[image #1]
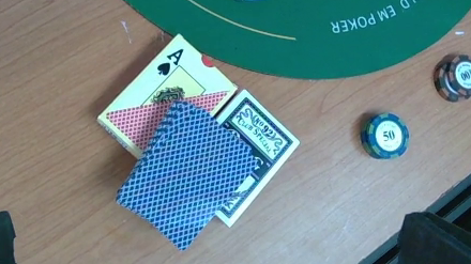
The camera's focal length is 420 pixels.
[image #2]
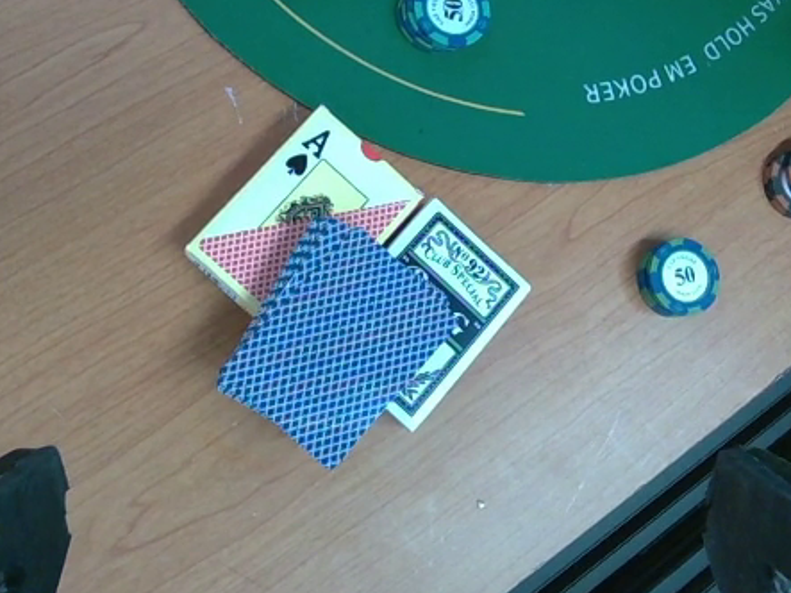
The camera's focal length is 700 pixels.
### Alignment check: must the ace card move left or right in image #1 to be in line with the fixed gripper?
Right

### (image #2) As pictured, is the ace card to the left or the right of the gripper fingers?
Left

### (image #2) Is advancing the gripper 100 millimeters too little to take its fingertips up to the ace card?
Yes

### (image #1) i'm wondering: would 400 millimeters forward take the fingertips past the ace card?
Yes

